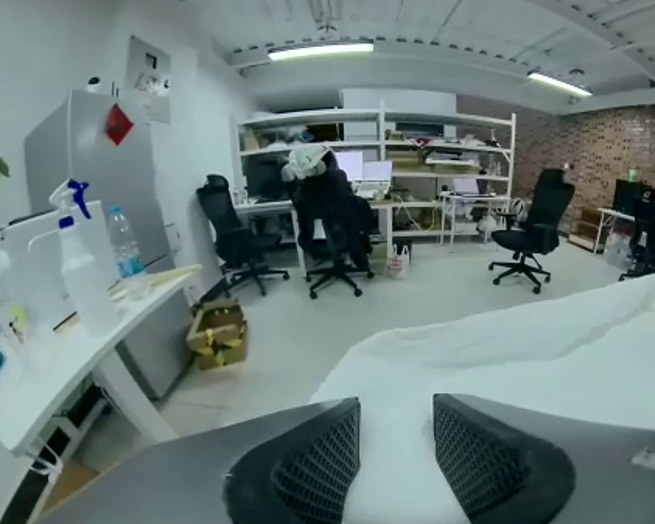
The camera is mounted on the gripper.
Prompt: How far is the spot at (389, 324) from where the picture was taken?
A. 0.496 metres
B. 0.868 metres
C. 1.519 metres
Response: C

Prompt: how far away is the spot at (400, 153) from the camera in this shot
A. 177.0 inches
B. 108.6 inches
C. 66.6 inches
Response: B

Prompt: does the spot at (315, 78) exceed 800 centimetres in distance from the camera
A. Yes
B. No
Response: B

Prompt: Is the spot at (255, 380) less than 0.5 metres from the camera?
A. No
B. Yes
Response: A

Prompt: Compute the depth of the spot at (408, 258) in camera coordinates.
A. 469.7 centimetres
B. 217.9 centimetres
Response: B

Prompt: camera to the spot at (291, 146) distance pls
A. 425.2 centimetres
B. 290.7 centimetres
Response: B

